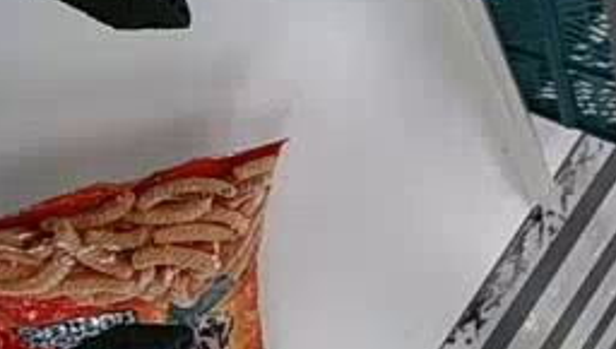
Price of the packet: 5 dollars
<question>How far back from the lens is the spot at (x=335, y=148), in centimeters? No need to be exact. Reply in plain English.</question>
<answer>That's 41 centimetres.</answer>
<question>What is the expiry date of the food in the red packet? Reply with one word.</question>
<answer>Unknown</answer>
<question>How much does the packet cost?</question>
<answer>5 dollars</answer>
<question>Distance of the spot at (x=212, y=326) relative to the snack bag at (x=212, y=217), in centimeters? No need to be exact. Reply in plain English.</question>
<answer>Around 8 centimetres.</answer>
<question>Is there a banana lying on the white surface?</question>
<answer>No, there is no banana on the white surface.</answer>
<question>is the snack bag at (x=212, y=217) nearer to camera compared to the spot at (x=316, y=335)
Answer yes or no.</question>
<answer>Yes</answer>
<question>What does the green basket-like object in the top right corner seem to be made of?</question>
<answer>It seems to be made of plastic.</answer>
